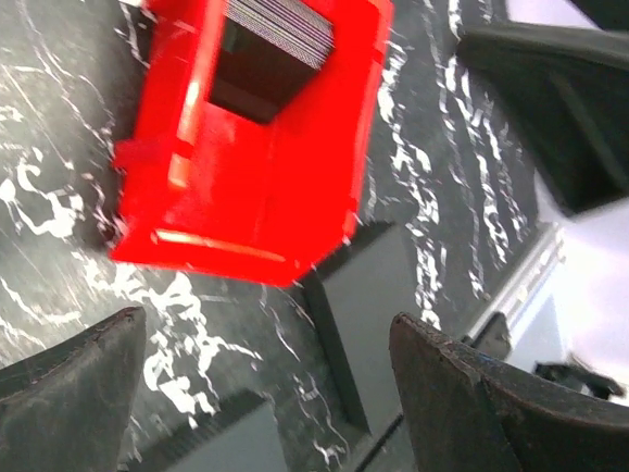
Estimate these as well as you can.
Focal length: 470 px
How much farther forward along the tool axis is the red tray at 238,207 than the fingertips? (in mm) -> approximately 150 mm
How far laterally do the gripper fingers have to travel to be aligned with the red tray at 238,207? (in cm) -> left 2 cm
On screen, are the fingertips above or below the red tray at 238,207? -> below
